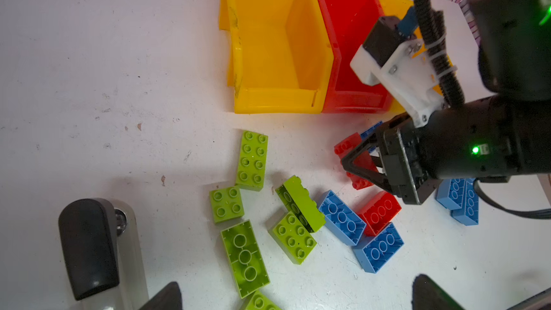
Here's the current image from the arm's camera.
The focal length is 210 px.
Judging by the image, which way, down or up, should the studded green lego seen at <293, 194> go to reach the yellow bin seen at <280, 65>?
[A] down
[B] up
[B]

With respect to the picture, does the yellow bin seen at <280, 65> head down or up to reach the lime green brick seen at <252, 157>?
[A] down
[B] up
[A]

Is the lime green brick seen at <252, 157> small enough across to fit between gripper fingers set to 2 cm?
[A] No
[B] Yes
[A]

